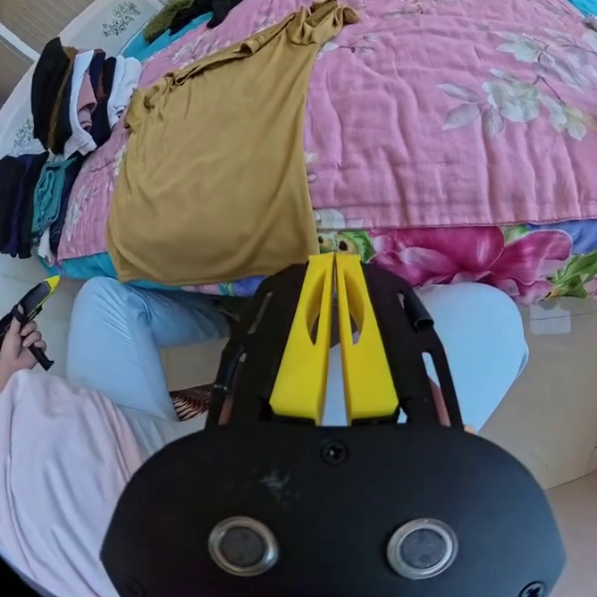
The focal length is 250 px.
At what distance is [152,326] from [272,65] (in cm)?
61.1

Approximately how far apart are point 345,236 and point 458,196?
0.424ft

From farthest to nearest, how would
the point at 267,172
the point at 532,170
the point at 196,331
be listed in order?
the point at 196,331
the point at 267,172
the point at 532,170

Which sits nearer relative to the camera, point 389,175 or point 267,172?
point 389,175

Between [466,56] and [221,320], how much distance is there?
3.329 feet

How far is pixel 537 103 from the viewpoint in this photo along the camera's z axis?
147mm

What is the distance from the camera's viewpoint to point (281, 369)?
7.3 centimetres

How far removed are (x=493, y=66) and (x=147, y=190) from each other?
1.991ft

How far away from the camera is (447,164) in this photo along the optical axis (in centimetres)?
20.2

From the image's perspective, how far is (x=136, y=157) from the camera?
1.457 feet

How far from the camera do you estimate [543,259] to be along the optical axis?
187 millimetres

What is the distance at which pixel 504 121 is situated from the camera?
171 millimetres

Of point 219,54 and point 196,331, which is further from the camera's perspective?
point 196,331

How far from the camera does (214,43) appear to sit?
430 mm

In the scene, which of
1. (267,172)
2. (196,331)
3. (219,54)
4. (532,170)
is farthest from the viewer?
(196,331)

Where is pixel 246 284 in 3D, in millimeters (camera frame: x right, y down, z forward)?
(-76, -19, 363)

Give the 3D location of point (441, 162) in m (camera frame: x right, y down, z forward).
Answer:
(0.147, -0.138, 0.204)

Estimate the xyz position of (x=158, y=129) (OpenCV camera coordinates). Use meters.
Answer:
(-0.327, -0.353, 0.429)

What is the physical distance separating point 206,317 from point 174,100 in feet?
2.17

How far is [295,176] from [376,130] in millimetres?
111

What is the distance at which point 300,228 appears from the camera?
274 mm

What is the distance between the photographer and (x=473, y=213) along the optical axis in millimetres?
201

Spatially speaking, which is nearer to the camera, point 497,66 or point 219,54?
point 497,66
